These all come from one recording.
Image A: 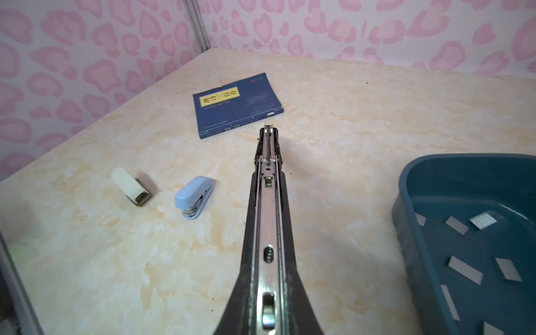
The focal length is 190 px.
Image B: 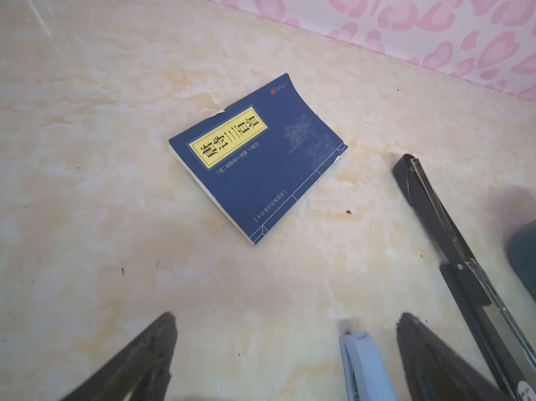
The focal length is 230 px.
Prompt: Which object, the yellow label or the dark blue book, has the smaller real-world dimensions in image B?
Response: the yellow label

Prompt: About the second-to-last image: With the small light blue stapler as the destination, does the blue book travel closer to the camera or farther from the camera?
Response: closer

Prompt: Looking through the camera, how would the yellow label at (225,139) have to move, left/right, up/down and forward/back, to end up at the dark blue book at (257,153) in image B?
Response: 1.3 inches to the right, 0.5 inches down, 0.4 inches forward

